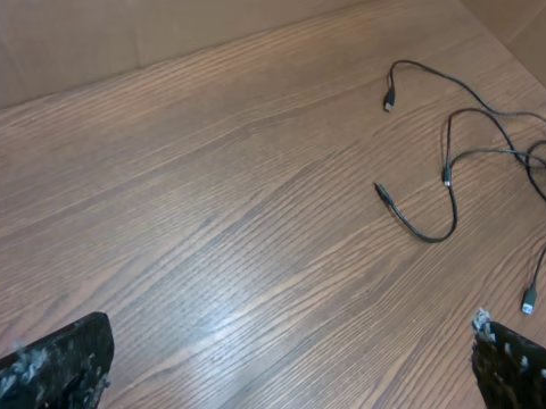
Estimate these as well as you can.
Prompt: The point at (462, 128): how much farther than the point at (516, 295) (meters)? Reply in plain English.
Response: The point at (462, 128) is farther by 0.123 meters.

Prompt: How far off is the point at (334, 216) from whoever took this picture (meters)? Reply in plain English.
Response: Maybe 0.523 meters.

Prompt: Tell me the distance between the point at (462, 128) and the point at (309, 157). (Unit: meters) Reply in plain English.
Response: I get 0.314 meters.

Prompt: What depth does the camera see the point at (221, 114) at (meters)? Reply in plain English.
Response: Roughly 0.556 meters.

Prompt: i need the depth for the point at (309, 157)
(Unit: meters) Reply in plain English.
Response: I'd estimate 0.557 meters.

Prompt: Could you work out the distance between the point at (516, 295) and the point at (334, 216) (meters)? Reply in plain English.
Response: approx 0.305 meters

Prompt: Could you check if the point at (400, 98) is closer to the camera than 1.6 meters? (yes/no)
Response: Yes.

